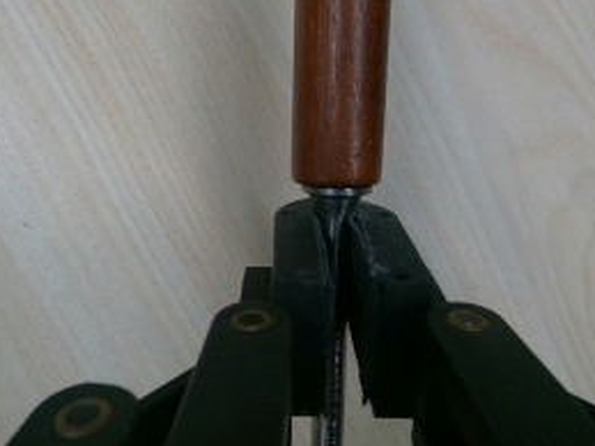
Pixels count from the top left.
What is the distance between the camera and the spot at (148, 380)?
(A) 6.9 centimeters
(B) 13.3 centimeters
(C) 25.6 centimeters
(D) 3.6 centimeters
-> (B)
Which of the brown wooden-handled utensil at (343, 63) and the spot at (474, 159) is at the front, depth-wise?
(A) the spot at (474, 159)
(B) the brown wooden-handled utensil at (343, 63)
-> (B)
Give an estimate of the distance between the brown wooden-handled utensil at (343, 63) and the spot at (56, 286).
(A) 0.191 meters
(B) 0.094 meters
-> (B)
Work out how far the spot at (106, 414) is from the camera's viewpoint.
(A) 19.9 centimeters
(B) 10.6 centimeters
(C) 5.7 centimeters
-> (C)
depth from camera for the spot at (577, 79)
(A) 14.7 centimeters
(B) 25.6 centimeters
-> (A)
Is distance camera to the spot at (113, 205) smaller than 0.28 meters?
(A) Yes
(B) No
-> (A)
